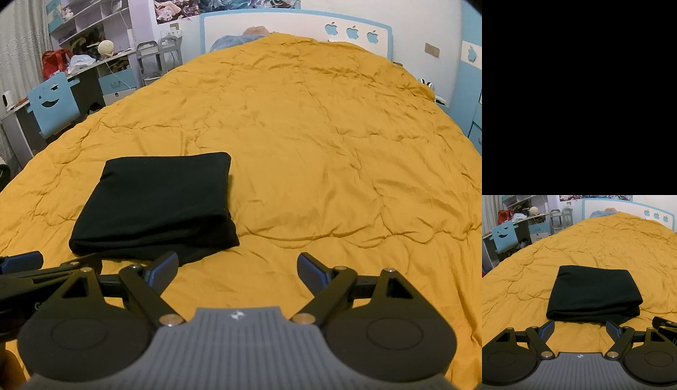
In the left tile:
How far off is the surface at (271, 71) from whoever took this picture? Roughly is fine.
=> 101 cm
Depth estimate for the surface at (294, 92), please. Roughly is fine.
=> 79 cm
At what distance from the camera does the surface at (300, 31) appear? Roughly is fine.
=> 138 cm
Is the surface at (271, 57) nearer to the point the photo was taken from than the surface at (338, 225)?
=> no
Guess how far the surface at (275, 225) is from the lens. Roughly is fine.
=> 33 cm
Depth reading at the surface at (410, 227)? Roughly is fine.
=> 30 cm
